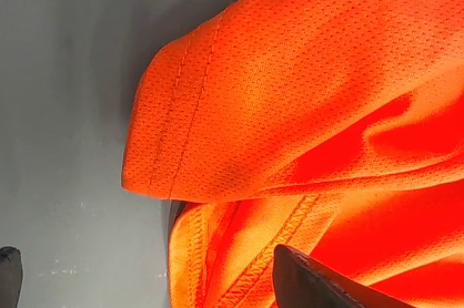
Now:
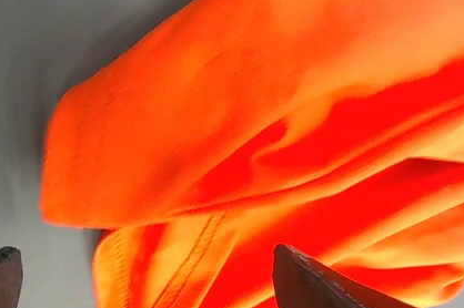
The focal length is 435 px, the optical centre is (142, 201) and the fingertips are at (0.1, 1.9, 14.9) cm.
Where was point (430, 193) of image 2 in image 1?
out of view
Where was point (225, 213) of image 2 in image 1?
[321, 195]
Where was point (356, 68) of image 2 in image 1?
out of view
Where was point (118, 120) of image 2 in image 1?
[216, 83]
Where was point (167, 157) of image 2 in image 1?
[265, 131]
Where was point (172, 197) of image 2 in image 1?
[266, 174]
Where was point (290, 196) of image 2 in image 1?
[404, 180]
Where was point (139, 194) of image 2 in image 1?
[229, 169]
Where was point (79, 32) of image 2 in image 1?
out of view
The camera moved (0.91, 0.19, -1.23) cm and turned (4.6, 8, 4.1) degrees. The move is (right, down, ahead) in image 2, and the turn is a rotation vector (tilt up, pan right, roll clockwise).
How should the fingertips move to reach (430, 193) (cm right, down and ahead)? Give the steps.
Match in image 1: out of view, so can't triangulate
Depth by eye ≈ 19.2 cm
Right of the camera ≈ 12.9 cm
Down from the camera ≈ -0.4 cm
Offset = (right, down, depth) - fingertips = (12.9, -0.4, 19.2) - (0.1, 1.9, 14.9) = (12.8, -2.3, 4.3) cm
Would the fingertips close on that exact spot? no
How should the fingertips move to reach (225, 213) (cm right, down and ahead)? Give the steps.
Match in image 1: (321, 195)
Lens distortion: small
Without the rotation = (321, 195) rotated by (-4.6, -8, -4.1) degrees = (254, 219)
Disparity in x = 254 - 225 = 29 px
Pixels from centre = 254 - 142 = 112 px
Depth = (focal length × move right - pixels from centre × move ahead) / disparity = (435 × 0.91 - 112 × (-1.23)) / 29 = (395.85 - (-137.76)) / 29 = 533.61 / 29 = 18.4 cm
Right of the camera = (x - centre x) × depth / focal length = (225 - 142) × 18.4 / 435 = 3.5 cm
Down from the camera = (y - centre y) × depth / focal length = (213 - 201) × 18.4 / 435 = 0.5 cm
Offset = (right, down, depth) - fingertips = (3.5, 0.5, 18.4) - (0.1, 1.9, 14.9) = (3.4, -1.4, 3.5) cm
Would the fingertips close on that exact spot? no
